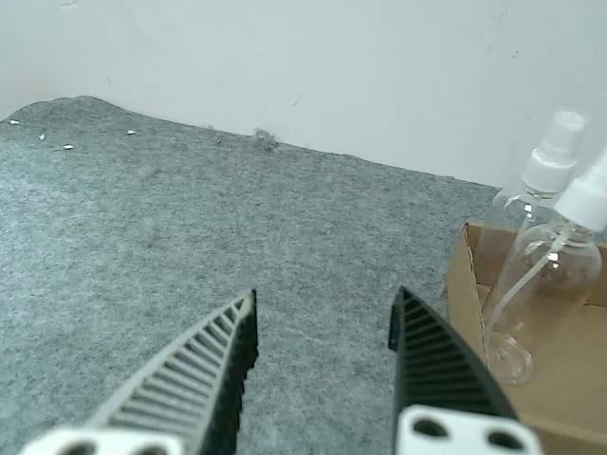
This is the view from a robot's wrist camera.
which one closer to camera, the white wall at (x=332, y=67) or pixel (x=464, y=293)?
Pixel (x=464, y=293)
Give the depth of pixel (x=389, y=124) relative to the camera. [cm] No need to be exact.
Around 55cm
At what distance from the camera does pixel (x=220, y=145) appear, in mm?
Around 569mm
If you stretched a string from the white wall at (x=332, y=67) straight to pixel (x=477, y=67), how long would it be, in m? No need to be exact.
Around 0.17m
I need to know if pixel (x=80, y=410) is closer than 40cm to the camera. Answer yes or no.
Yes
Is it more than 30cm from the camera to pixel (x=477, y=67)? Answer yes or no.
Yes
